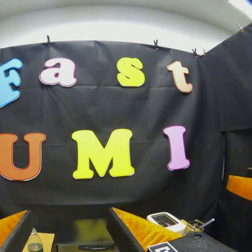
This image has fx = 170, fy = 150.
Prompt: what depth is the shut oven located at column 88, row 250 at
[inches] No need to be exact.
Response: 13 in.

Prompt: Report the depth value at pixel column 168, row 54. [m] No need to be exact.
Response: 1.10 m.

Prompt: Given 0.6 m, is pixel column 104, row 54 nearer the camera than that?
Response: No.

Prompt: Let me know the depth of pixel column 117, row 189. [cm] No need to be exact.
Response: 82 cm.

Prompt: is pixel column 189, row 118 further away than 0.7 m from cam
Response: Yes.

